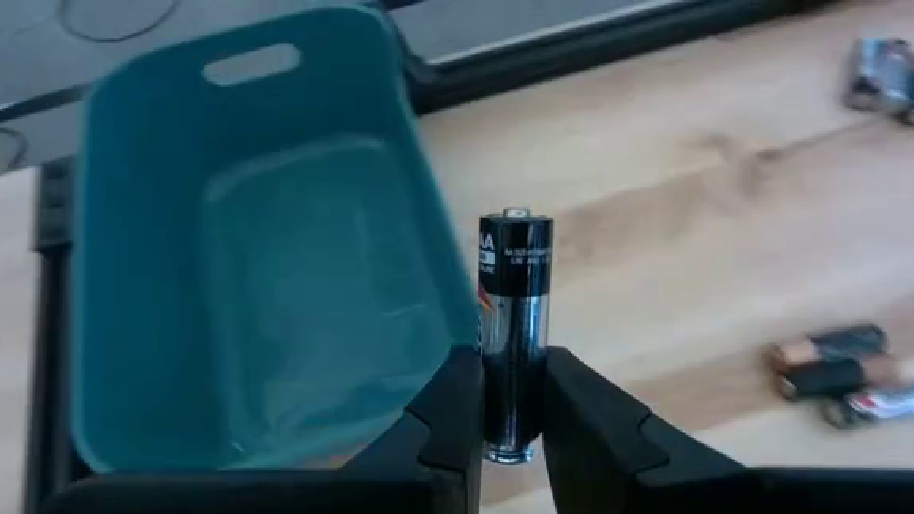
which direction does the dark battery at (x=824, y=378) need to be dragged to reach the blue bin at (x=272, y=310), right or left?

left

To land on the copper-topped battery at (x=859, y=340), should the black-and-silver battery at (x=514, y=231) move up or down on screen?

down

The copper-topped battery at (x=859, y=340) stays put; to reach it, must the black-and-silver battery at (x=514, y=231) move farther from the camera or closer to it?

farther

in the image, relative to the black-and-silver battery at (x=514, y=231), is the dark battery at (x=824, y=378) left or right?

right

